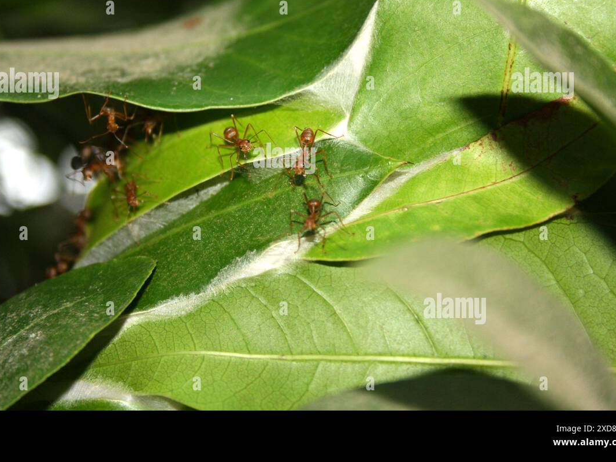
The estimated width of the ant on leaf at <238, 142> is 0.009 meters.
